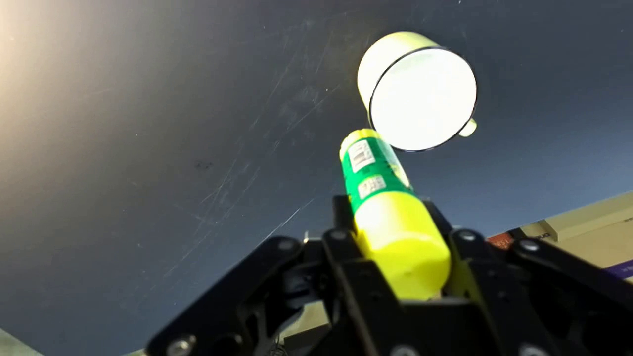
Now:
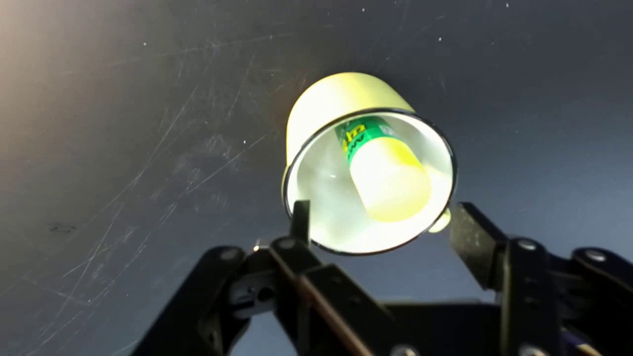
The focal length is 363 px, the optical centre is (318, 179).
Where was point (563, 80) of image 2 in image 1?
[553, 21]
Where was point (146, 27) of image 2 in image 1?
[265, 16]
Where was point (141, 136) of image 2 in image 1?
[258, 91]
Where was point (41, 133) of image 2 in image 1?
[195, 95]
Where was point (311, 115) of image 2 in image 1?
[381, 60]
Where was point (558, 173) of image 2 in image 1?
[558, 94]
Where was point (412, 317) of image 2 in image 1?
on the gripper
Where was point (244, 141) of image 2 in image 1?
[327, 89]
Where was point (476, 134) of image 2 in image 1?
[492, 68]
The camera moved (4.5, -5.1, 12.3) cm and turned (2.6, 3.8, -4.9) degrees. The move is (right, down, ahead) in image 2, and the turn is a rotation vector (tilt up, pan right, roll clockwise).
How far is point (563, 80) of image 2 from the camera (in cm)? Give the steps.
Match in image 1: (553, 21)
Lens distortion: small
Corrected for the turn = (553, 21) rotated by (-2.6, -3.8, 4.9) degrees = (528, 64)
Parallax in x = 528 - 563 = -35 px
Pixels from centre = 528 - 318 = 210 px
Depth = (focal length * move right - pixels from centre * move ahead) / parallax = (363 * 4.5 - 210 * 12.3) / (-35) = (1633.5 - 2583) / (-35) = -949.5 / (-35) = 27.1 cm
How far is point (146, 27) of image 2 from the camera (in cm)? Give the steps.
Match in image 1: (265, 16)
Lens distortion: small
Corrected for the turn = (265, 16) rotated by (-2.6, -3.8, 4.9) degrees = (255, 29)
Parallax in x = 255 - 146 = 109 px
Pixels from centre = 255 - 318 = -63 px
Depth = (focal length * move right - pixels from centre * move ahead) / parallax = (363 * 4.5 - (-63) * 12.3) / 109 = (1633.5 - (-774.9)) / 109 = 2408.4 / 109 = 22.1 cm
